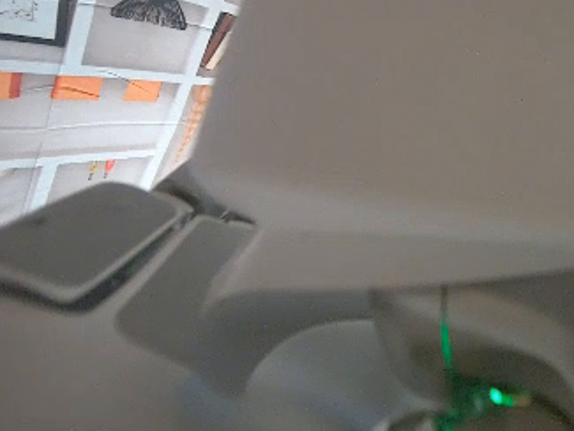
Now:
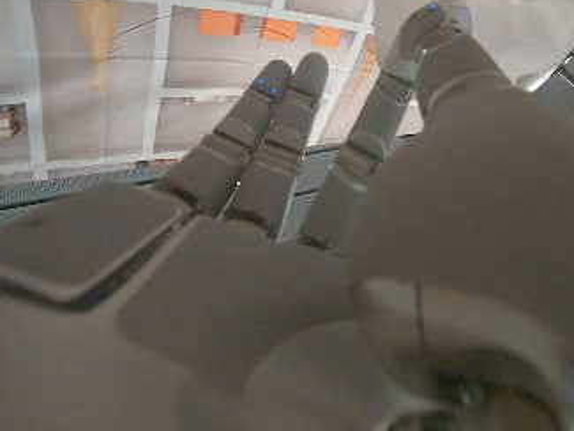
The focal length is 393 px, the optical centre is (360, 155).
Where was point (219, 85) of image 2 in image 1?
out of view
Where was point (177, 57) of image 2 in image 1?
out of view
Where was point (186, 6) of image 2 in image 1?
out of view
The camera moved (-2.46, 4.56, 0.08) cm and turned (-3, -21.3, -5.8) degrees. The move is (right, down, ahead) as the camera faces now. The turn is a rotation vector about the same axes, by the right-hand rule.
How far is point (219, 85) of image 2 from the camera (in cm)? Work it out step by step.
Match in image 1: out of view, so can't triangulate
Depth by eye ≈ 70.3 cm
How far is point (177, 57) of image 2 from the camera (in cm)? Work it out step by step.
Match in image 1: out of view, so can't triangulate
Depth by eye ≈ 63.0 cm
